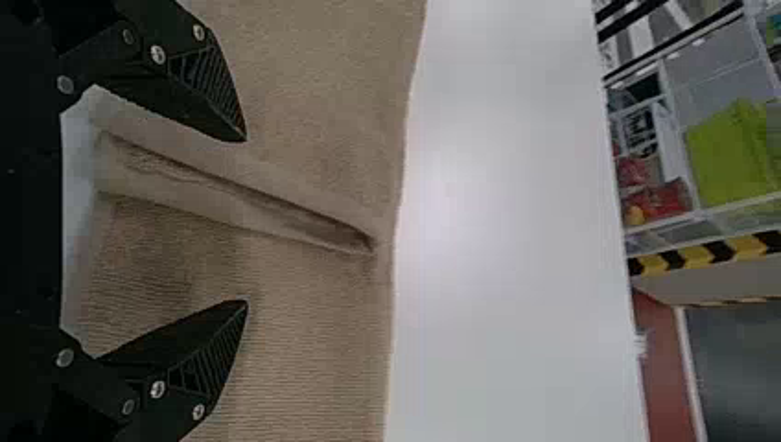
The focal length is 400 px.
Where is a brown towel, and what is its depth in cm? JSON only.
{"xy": [253, 221], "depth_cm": 21.7}
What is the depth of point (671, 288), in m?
2.262
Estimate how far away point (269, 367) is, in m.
0.205
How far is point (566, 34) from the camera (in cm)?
60.7
